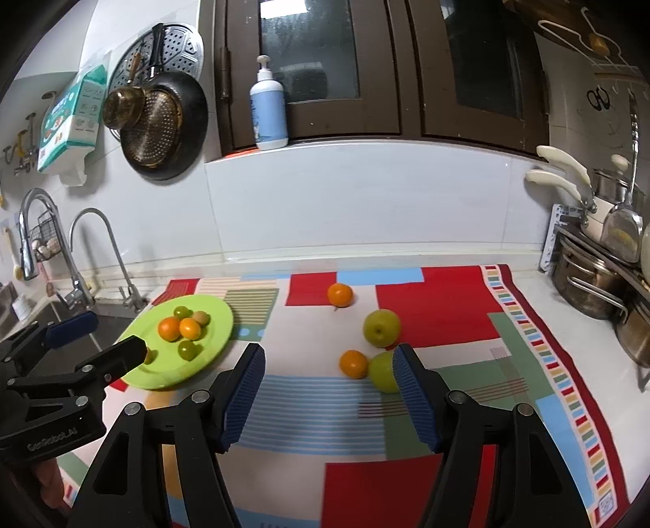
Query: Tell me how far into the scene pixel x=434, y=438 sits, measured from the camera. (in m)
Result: 0.062
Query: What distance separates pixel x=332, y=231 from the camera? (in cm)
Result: 46.0
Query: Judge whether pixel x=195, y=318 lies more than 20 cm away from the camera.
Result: Yes.
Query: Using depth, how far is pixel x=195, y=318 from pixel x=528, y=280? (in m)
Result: 0.653
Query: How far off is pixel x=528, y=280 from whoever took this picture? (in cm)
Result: 41.7
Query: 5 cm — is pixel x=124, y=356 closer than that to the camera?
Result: No.
